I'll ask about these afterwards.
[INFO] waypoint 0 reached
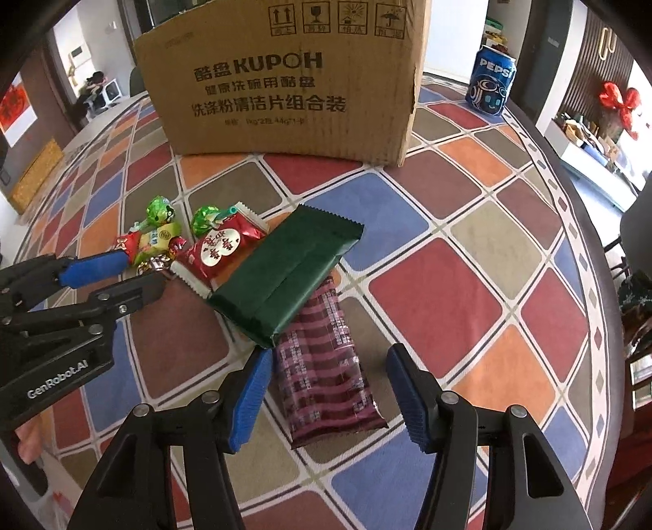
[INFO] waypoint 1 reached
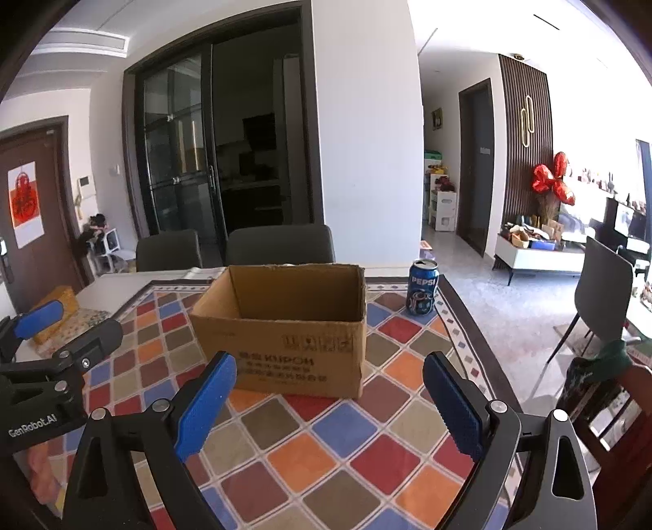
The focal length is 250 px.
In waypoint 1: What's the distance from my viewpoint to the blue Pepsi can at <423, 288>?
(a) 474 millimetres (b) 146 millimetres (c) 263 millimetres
a
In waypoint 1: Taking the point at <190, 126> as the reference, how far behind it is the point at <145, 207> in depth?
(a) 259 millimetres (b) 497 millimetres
a
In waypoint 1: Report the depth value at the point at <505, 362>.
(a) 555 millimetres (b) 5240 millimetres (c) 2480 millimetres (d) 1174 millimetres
d
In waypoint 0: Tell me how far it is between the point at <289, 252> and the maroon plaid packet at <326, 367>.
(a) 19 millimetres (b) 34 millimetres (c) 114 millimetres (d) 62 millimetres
d
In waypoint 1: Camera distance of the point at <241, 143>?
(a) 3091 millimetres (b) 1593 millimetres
b
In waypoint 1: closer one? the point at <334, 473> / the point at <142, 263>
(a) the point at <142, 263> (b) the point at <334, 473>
b
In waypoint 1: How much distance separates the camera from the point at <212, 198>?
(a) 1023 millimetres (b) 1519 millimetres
b
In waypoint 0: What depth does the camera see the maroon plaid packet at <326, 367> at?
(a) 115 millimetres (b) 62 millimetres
a
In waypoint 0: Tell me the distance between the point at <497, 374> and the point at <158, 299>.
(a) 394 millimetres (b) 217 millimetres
b
